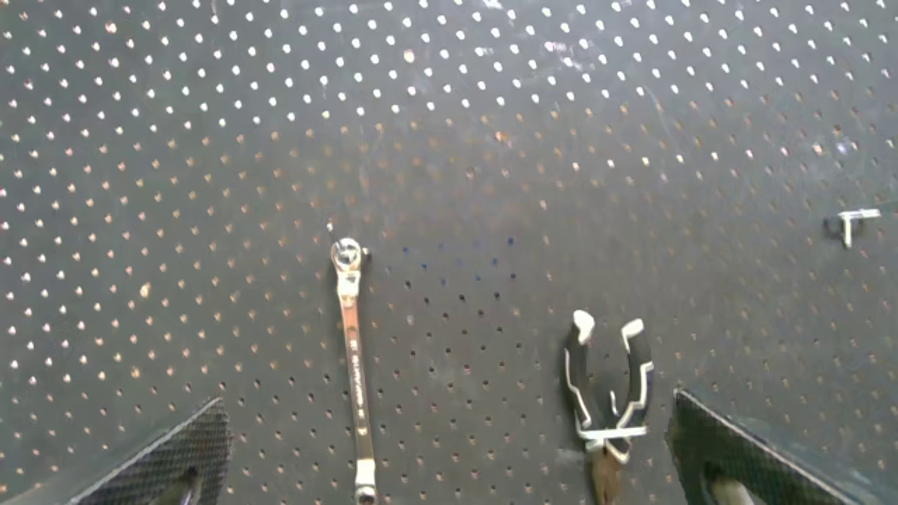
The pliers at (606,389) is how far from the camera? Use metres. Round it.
0.33

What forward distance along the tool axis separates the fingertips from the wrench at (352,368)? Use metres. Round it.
0.18

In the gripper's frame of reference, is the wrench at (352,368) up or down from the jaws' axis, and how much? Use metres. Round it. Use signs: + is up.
-0.15

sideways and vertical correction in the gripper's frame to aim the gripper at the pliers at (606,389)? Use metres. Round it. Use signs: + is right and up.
[0.11, -0.16]

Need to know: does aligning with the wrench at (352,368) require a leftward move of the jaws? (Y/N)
Y

